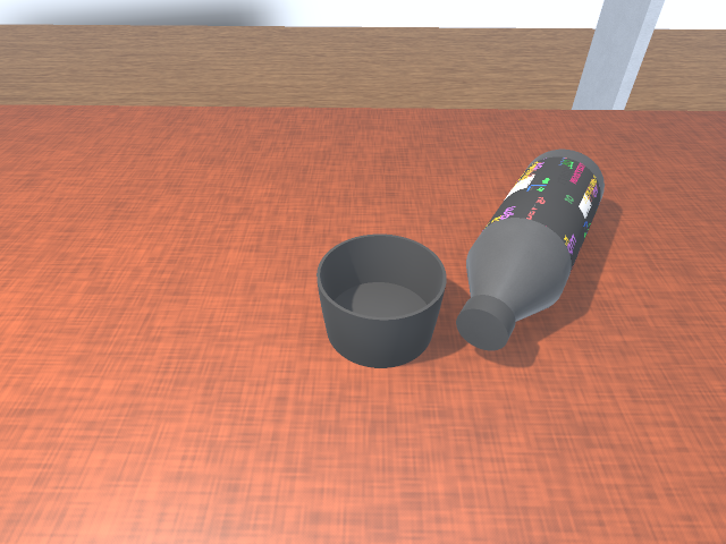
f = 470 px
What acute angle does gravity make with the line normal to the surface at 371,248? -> 87 degrees
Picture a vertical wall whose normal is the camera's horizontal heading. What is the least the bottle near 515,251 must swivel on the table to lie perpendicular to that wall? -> 31 degrees
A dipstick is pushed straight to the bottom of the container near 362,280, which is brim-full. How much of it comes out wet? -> 38 mm
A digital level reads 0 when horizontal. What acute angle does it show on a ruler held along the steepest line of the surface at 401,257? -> 86 degrees
